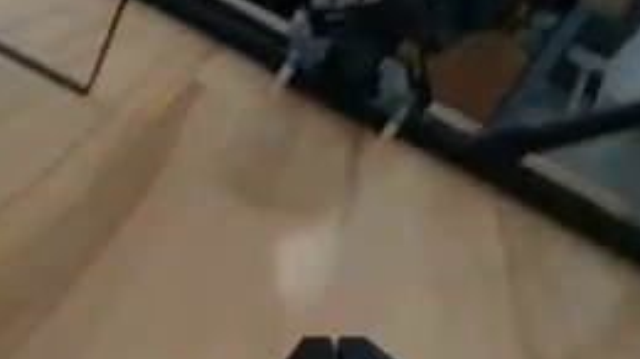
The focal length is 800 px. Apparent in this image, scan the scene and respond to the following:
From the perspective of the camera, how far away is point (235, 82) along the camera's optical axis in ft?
2.179

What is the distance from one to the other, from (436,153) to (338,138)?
0.419 feet

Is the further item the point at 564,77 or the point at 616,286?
the point at 564,77

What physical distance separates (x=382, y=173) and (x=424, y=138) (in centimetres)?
11.4

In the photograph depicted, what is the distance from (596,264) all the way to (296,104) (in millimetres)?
307

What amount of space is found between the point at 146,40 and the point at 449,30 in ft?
0.830

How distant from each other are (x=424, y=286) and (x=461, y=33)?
168 millimetres

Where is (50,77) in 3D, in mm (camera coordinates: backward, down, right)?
(-506, -65, -173)

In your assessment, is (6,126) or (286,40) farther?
(286,40)

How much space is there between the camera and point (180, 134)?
0.528 meters

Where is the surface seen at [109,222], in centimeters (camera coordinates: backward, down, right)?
(-39.7, 2.2, -10.7)

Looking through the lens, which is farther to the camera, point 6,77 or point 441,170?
point 441,170

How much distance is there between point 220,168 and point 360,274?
0.113 m

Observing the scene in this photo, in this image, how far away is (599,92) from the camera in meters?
3.868

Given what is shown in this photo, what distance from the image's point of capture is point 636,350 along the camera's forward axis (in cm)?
60.7

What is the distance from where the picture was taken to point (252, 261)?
0.435 m

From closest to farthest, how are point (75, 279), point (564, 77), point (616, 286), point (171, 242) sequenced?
point (75, 279), point (171, 242), point (616, 286), point (564, 77)

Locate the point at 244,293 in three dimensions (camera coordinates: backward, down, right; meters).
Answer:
(-0.404, 0.059, -0.039)

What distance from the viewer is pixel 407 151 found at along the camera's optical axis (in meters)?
0.734

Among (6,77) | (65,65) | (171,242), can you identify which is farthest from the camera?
(65,65)

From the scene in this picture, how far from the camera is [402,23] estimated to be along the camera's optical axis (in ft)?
1.829

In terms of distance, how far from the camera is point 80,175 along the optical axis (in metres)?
0.420

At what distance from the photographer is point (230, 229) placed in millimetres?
451
